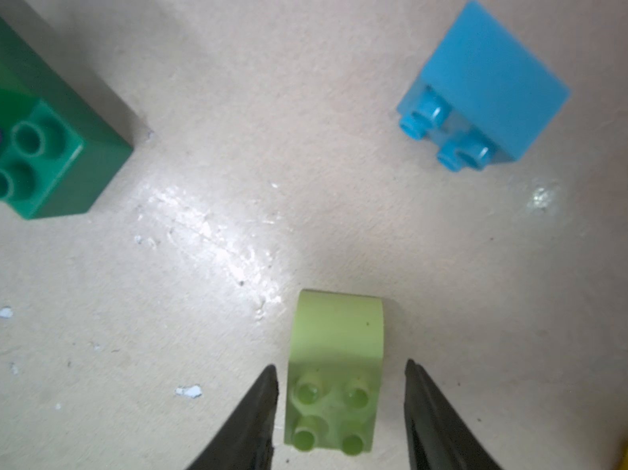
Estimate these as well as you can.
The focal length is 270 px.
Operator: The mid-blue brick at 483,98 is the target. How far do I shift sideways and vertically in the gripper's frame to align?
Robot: 0.033 m to the right, 0.087 m up
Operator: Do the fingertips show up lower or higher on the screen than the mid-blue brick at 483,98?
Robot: lower
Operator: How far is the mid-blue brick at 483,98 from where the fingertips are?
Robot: 0.093 m
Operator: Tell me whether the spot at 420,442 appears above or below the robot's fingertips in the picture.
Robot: below
